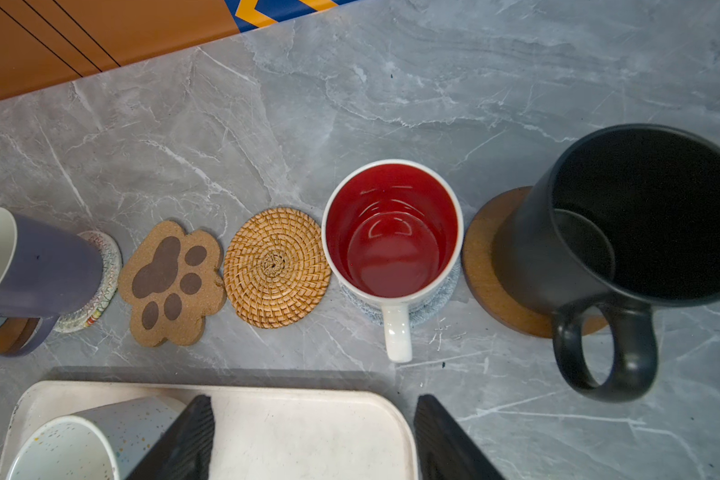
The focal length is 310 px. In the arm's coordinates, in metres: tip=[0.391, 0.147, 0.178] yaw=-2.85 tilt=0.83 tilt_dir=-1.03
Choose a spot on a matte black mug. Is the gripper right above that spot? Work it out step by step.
Matte black mug: at (648, 217)
Going straight down, the gripper lands at: (370, 370)
Error right in the picture ≈ 0.174 m
Error up in the picture ≈ 0.082 m
Picture right, in the arm's axes = (cos(yaw), sin(yaw)) = (cos(-2.85), sin(-2.85)) = (-0.958, -0.287)
Picture up, in the arm's axes = (-sin(yaw), cos(yaw)) = (0.287, -0.958)
Move = error right · picture right + error up · picture up = 0.174 · (-0.958, -0.287) + 0.082 · (0.287, -0.958) = (-0.143, -0.128) m
Target = tip + move = (0.391, 0.147) + (-0.143, -0.128) = (0.248, 0.019) m
Length of the move = √((-0.143)² + (-0.128)²) = 0.192 m
Lined up (within 0.02 m)? 0.192 ≥ 0.02, so no
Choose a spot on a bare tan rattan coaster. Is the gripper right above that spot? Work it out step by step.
Bare tan rattan coaster: at (276, 266)
Going straight down, the gripper lands at: (370, 370)
Error right in the picture ≈ -0.081 m
Error up in the picture ≈ 0.084 m
Picture right, in the arm's axes = (cos(yaw), sin(yaw)) = (cos(-2.85), sin(-2.85)) = (-0.958, -0.287)
Picture up, in the arm's axes = (-sin(yaw), cos(yaw)) = (0.287, -0.958)
Move = error right · picture right + error up · picture up = -0.081 · (-0.958, -0.287) + 0.084 · (0.287, -0.958) = (0.102, -0.057) m
Target = tip + move = (0.391, 0.147) + (0.102, -0.057) = (0.493, 0.090) m
Length of the move = √(0.102² + (-0.057)²) = 0.117 m
Lined up (within 0.02 m)? 0.117 ≥ 0.02, so no
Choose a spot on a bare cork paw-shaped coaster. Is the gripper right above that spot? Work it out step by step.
Bare cork paw-shaped coaster: at (171, 283)
Going straight down, the gripper lands at: (370, 370)
Error right in the picture ≈ -0.192 m
Error up in the picture ≈ 0.074 m
Picture right, in the arm's axes = (cos(yaw), sin(yaw)) = (cos(-2.85), sin(-2.85)) = (-0.958, -0.287)
Picture up, in the arm's axes = (-sin(yaw), cos(yaw)) = (0.287, -0.958)
Move = error right · picture right + error up · picture up = -0.192 · (-0.958, -0.287) + 0.074 · (0.287, -0.958) = (0.205, -0.016) m
Target = tip + move = (0.391, 0.147) + (0.205, -0.016) = (0.596, 0.131) m
Length of the move = √(0.205² + (-0.016)²) = 0.206 m
Lined up (within 0.02 m)? 0.206 ≥ 0.02, so no
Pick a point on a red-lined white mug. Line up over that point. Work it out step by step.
Red-lined white mug: at (393, 236)
Going straight down, the gripper lands at: (370, 370)
Error right in the picture ≈ 0.028 m
Error up in the picture ≈ 0.100 m
Picture right, in the arm's axes = (cos(yaw), sin(yaw)) = (cos(-2.85), sin(-2.85)) = (-0.958, -0.287)
Picture up, in the arm's axes = (-sin(yaw), cos(yaw)) = (0.287, -0.958)
Move = error right · picture right + error up · picture up = 0.028 · (-0.958, -0.287) + 0.100 · (0.287, -0.958) = (0.002, -0.104) m
Target = tip + move = (0.391, 0.147) + (0.002, -0.104) = (0.393, 0.043) m
Length of the move = √(0.002² + (-0.104)²) = 0.104 m
Already lined up (within 0.02 m)? 0.104 ≥ 0.02, so no
